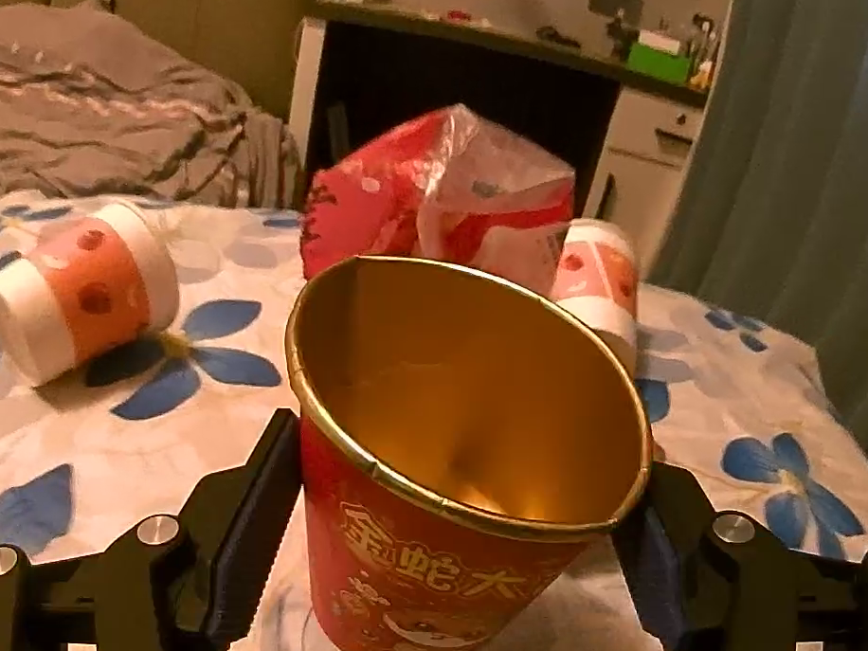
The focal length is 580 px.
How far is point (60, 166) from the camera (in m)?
0.76
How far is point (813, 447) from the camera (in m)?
0.29
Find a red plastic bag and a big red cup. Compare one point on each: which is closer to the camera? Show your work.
Red plastic bag: at (455, 188), depth: about 19.7 cm
Big red cup: at (471, 432), depth: about 13.9 cm
Compare the depths: 13.9 < 19.7
Answer: big red cup
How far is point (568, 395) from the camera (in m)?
0.12
